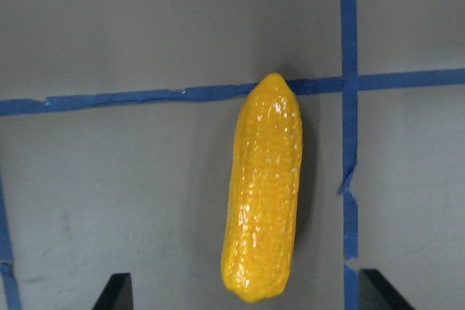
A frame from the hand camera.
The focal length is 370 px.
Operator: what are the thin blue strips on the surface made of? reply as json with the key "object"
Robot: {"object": "tape"}
Operator: how far till the fingertips are even with the corn at (264, 194)
[centimetres] A rough figure will do.
Robot: around 5 cm
Operator: State whether the corn at (264, 194) appears left or right of the gripper.
Robot: right
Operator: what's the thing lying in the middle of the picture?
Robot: an ear of corn
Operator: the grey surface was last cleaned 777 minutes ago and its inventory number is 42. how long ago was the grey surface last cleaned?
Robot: it was last cleaned 777 minutes ago.
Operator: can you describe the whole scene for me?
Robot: a bumpy yellow ear of corn, possibly a toy, is lying on a plain grey surface. strips of blue tape cross the surface in a grid-like pattern, and one runs behind the top end of the corn. dark gripper tips poke in at the bottom corners.
